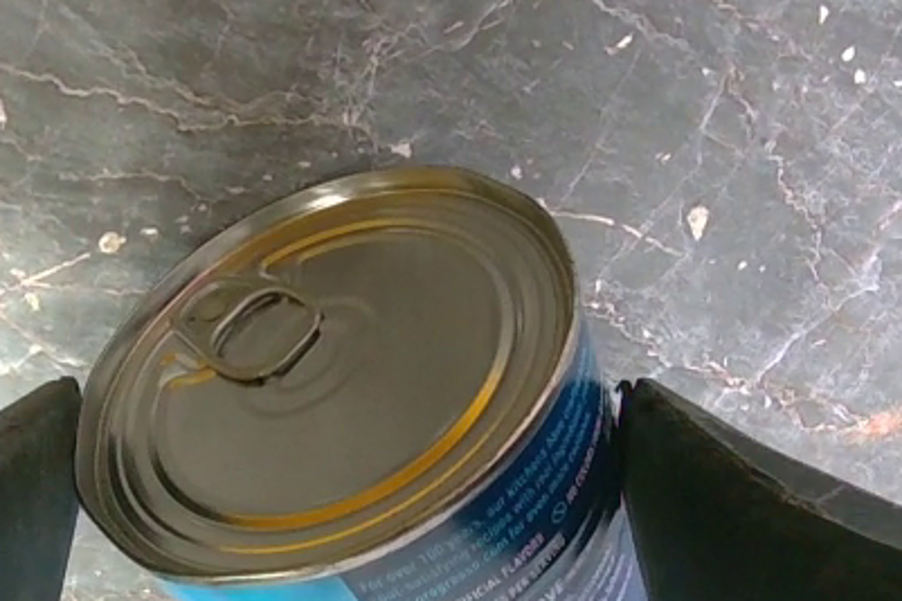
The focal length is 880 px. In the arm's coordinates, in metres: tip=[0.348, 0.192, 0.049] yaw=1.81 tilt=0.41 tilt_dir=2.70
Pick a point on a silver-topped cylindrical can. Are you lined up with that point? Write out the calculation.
Silver-topped cylindrical can: pixel (349, 417)
Going straight down, the gripper lands at: (351, 408)
Offset right in the image ≈ -0.004 m
Offset up in the image ≈ 0.011 m
Image right, in the arm's axes = (cos(yaw), sin(yaw)) = (cos(1.81), sin(1.81)) = (-0.237, 0.972)
Image up, in the arm's axes = (-sin(yaw), cos(yaw)) = (-0.972, -0.237)
Move = offset right × image right + offset up × image up = -0.004 × (-0.237, 0.972) + 0.011 × (-0.972, -0.237) = (-0.010, -0.006) m
Goal = tip + move = (0.348, 0.192) + (-0.010, -0.006) = (0.338, 0.186) m
Length of the move = √((-0.010)² + (-0.006)²) = 0.012 m
Lined up (within 0.02 m)? 0.012 < 0.02, so yes
